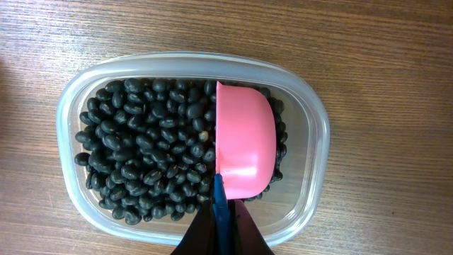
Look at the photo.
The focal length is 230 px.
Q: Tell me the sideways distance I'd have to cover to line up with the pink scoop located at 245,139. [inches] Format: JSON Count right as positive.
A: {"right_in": 0.4}
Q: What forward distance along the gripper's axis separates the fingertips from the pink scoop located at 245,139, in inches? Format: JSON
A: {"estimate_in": 1.4}
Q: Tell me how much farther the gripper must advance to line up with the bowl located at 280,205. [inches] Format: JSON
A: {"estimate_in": 3.9}
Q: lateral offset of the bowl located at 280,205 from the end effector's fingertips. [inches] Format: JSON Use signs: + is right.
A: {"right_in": 2.1}
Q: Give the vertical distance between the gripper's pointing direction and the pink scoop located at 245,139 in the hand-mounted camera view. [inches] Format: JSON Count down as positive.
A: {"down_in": -0.6}
